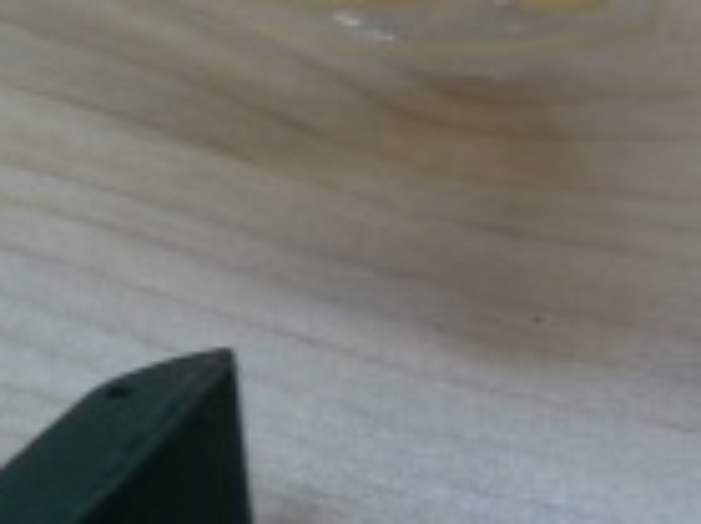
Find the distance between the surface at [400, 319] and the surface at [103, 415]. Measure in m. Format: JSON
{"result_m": 0.042}

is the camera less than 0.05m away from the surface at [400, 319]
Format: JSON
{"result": false}

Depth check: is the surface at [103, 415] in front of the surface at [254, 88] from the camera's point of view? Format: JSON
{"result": true}

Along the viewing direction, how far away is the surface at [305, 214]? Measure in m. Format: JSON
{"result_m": 0.127}

